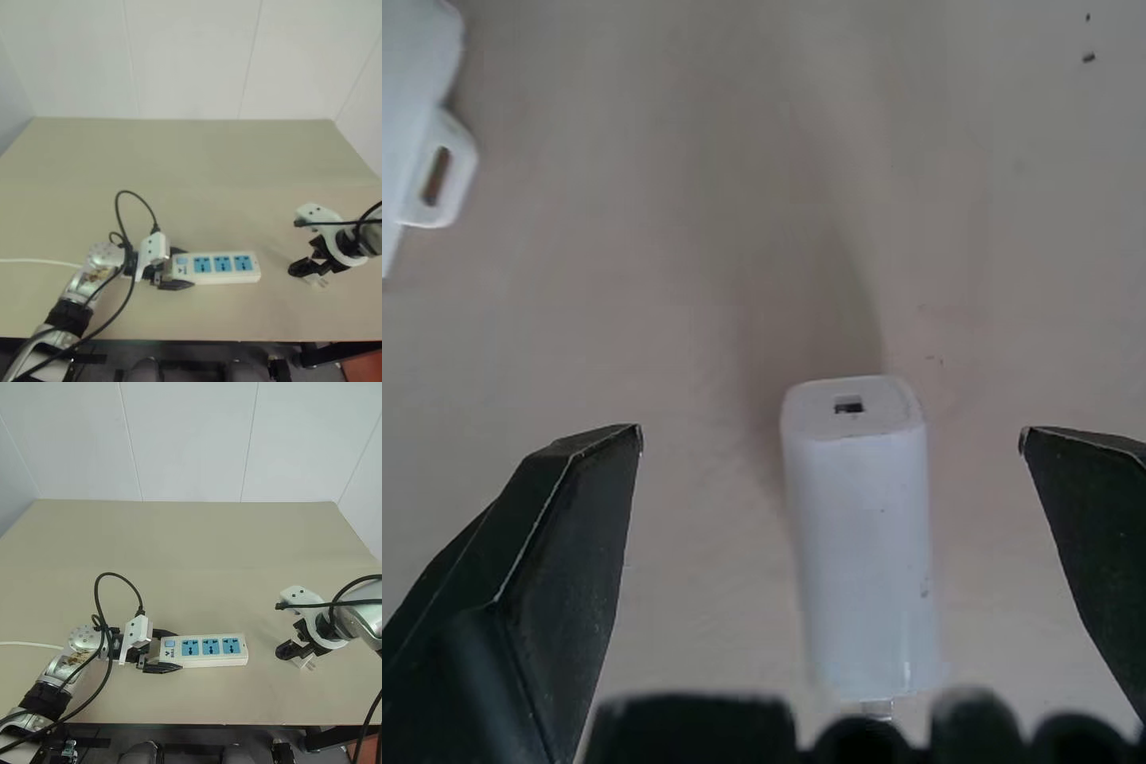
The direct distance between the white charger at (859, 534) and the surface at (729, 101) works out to 8.4 cm.
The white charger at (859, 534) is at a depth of 10.5 cm.
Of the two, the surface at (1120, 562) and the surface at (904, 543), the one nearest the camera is the surface at (1120, 562).
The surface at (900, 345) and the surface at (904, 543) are 4.3 cm apart.
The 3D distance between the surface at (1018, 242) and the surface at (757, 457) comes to 7.0 cm.
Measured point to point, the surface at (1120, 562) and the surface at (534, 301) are 11.6 cm apart.
